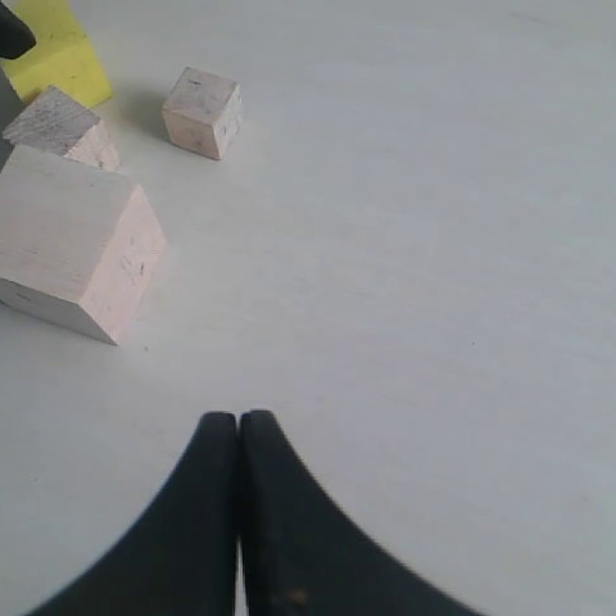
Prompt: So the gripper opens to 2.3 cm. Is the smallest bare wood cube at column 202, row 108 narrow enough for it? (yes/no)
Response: no

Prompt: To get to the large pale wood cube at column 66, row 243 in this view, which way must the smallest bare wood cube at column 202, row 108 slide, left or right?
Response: left

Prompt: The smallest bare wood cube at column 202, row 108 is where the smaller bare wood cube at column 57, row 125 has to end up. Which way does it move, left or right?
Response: right

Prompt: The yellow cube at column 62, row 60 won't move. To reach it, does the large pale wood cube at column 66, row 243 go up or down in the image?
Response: up

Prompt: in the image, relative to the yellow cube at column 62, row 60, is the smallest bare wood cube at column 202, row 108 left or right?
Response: right

